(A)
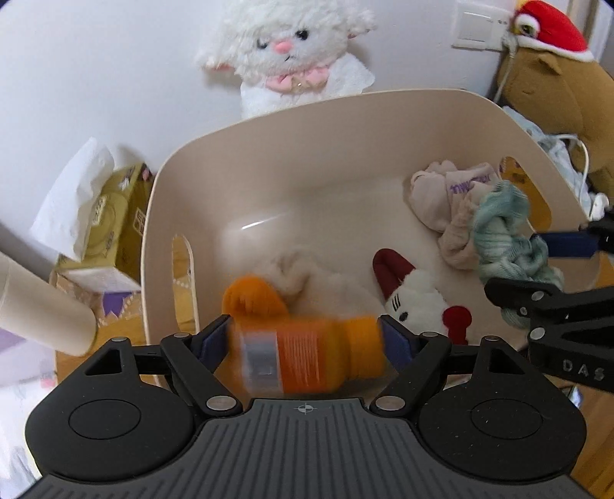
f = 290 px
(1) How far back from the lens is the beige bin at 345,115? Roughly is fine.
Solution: approx. 0.21m
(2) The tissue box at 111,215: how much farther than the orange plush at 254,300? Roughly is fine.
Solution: approx. 0.08m
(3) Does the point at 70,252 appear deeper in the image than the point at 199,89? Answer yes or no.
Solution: no
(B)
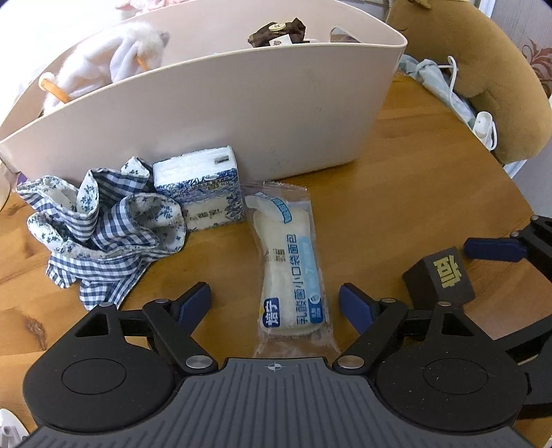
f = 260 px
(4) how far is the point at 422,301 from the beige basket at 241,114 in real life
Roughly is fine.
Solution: approx. 0.15m
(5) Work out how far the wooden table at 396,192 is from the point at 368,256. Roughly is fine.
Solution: approx. 0.07m
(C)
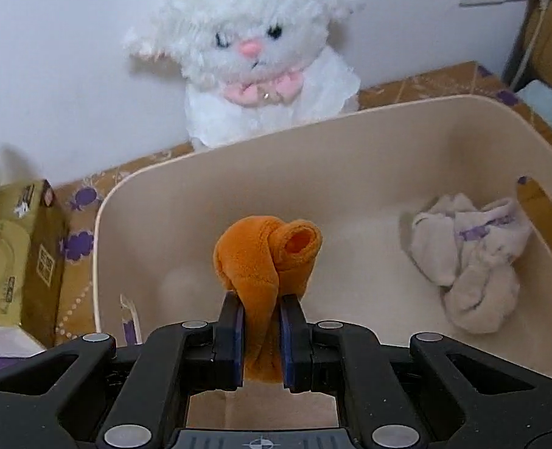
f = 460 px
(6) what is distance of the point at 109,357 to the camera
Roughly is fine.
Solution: approx. 0.09m
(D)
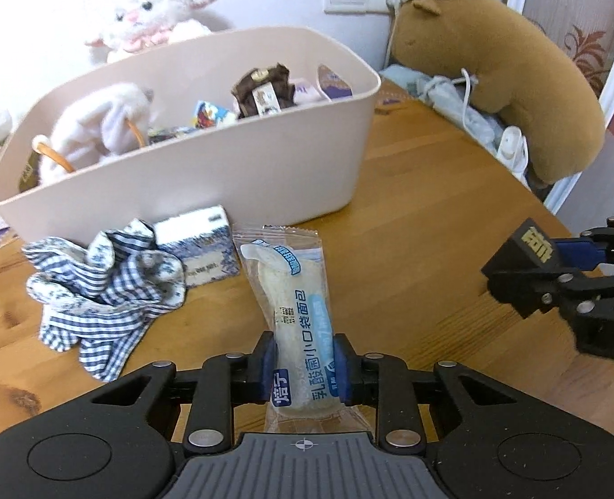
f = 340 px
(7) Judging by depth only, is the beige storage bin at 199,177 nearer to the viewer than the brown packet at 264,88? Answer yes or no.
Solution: yes
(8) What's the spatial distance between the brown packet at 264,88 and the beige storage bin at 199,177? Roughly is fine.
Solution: approx. 0.12m
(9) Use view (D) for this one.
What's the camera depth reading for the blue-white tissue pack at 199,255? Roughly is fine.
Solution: approx. 0.20m
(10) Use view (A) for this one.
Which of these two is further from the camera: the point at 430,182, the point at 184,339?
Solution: the point at 430,182
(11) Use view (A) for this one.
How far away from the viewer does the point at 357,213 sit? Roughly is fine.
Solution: approx. 0.28m
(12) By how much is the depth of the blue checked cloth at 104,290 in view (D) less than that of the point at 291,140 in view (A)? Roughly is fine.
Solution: 0.05m
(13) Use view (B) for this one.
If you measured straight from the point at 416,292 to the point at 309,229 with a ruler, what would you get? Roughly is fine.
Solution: approx. 0.08m
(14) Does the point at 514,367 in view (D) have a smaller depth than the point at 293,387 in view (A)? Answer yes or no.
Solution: no
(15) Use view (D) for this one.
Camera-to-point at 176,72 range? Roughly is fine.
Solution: approx. 0.30m
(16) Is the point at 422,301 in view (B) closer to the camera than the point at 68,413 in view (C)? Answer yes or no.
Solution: no
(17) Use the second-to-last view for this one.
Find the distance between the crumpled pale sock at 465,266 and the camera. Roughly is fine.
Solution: approx. 0.30m
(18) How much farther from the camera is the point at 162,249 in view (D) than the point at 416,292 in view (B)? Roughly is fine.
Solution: 0.04m
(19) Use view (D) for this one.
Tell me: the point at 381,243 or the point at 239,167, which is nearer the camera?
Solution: the point at 239,167
